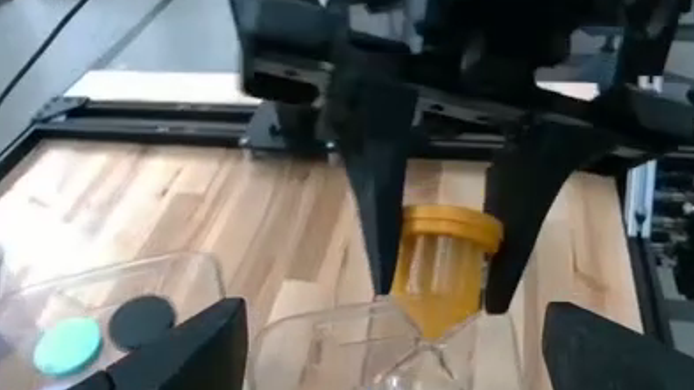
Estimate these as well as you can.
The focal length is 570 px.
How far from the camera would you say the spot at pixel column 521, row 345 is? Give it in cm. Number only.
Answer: 46.9
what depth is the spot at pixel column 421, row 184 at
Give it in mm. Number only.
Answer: 648
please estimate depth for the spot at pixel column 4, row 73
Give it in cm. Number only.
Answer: 326.6
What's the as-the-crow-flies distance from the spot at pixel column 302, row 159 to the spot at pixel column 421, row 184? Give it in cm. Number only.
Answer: 15.2
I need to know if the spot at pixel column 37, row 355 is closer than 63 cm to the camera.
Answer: Yes
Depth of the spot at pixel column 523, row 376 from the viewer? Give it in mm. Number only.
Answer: 446
